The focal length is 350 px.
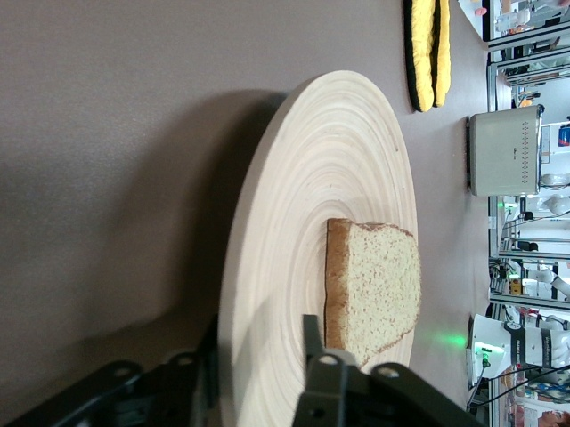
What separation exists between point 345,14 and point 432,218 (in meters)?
0.42

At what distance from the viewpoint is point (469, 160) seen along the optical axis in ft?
3.48

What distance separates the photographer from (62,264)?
0.421 feet

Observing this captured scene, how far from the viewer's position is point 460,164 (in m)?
0.92

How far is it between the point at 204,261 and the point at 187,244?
1.5 cm

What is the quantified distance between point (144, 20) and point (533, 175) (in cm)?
107.4

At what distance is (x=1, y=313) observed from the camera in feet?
0.37

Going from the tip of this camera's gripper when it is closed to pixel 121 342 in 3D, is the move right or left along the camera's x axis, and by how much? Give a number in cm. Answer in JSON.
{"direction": "left", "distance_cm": 6.1}

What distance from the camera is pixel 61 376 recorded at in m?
0.13

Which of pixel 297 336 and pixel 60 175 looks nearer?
pixel 60 175

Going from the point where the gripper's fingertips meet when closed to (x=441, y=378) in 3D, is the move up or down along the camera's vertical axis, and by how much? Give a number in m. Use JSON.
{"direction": "down", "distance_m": 0.271}

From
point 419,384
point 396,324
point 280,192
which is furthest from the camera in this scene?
point 396,324

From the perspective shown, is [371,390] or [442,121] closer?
[371,390]

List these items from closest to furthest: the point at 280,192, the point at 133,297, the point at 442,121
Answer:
the point at 133,297
the point at 280,192
the point at 442,121

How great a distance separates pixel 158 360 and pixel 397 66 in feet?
1.50

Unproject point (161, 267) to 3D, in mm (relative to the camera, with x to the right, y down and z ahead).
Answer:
(-60, 24, 163)

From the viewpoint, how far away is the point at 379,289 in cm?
29.1

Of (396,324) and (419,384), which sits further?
(396,324)

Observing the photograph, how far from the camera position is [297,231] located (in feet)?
0.71

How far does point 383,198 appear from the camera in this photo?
0.32 meters

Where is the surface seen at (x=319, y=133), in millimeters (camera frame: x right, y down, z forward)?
(20, -52, 217)

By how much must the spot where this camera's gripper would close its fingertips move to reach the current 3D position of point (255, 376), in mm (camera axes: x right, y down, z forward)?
(-5, 14, 1)

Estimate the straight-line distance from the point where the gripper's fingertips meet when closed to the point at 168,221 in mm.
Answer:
76

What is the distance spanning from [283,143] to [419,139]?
1.540 feet

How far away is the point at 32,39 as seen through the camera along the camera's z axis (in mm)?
121

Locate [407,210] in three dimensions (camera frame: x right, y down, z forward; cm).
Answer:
(12.3, -0.7, 35.4)

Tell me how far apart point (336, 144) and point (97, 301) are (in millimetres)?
175
